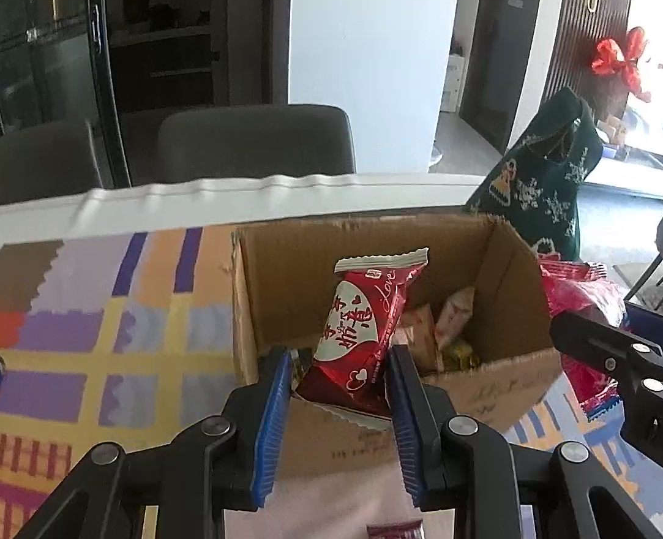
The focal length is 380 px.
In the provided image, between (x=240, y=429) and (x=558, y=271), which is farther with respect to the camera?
(x=558, y=271)

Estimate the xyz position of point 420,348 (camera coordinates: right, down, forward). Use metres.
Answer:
(0.084, 0.075, 0.342)

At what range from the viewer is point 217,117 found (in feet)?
2.064

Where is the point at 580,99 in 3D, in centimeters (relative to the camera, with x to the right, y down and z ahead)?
(32.0, -21.8, 37.2)

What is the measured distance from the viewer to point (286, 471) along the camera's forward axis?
0.855 feet

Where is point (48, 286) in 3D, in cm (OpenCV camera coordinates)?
(-39.5, 2.7, 41.7)

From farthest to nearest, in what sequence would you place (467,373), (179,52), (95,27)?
(179,52)
(95,27)
(467,373)

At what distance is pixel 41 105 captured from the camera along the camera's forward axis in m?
1.173

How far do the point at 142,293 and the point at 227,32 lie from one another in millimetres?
1311

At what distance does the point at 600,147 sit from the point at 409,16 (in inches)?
41.72

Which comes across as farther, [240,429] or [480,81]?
[480,81]

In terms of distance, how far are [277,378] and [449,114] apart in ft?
12.418

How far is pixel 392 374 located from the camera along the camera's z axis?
0.108 metres

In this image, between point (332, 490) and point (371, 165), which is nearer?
point (332, 490)

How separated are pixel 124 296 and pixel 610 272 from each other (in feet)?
7.122

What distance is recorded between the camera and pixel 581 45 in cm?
177.8

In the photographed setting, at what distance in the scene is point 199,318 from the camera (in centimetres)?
40.4

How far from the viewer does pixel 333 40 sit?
1142 mm

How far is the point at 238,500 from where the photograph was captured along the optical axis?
0.218 feet

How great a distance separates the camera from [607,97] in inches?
76.01

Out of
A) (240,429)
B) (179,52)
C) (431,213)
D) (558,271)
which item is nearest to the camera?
(240,429)

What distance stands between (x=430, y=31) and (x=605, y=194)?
2.155 m

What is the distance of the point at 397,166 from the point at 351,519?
145.3 cm
